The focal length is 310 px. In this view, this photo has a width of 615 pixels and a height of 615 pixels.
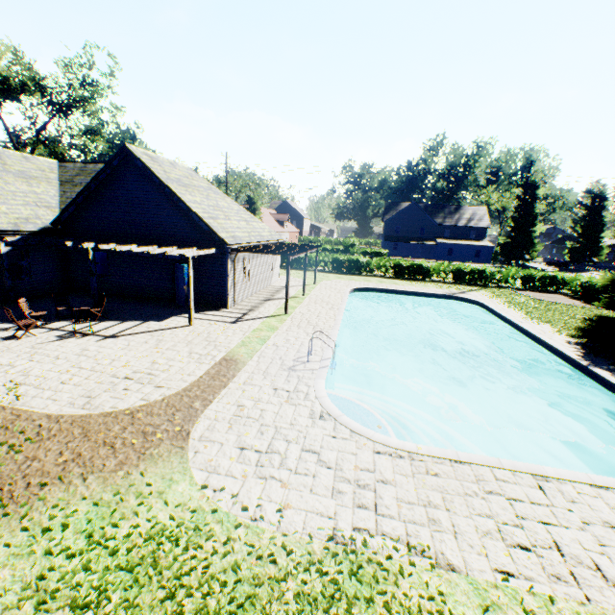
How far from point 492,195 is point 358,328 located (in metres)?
69.8

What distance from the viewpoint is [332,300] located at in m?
20.2

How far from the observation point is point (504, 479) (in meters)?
6.02

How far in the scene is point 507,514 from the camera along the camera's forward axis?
526 centimetres

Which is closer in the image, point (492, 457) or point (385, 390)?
point (492, 457)

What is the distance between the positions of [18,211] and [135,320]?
30.2 feet

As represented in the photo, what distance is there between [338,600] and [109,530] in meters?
3.41

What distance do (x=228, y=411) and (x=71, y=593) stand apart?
4.04m

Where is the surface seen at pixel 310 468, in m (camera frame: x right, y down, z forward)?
(0.07, 3.13, 5.97)

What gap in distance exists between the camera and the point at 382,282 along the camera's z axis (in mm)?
29359

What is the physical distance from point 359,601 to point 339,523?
41.5 inches

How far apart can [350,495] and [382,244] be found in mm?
66175

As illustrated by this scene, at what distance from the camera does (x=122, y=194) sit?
16078 millimetres

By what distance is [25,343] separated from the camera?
1064 centimetres

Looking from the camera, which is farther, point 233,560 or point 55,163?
point 55,163

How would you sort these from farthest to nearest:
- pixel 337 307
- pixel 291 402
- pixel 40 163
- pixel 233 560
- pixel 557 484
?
pixel 40 163 > pixel 337 307 > pixel 291 402 > pixel 557 484 > pixel 233 560

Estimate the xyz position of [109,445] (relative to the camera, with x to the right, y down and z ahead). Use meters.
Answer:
(-4.02, 2.79, 6.22)

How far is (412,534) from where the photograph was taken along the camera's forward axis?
4.79 m

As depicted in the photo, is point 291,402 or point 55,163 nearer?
point 291,402

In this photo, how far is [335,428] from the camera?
285 inches

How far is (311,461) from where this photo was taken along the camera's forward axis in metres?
6.15

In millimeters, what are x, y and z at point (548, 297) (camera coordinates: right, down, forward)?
(21075, -883, 26922)

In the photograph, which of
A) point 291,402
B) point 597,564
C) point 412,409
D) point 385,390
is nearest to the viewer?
point 597,564
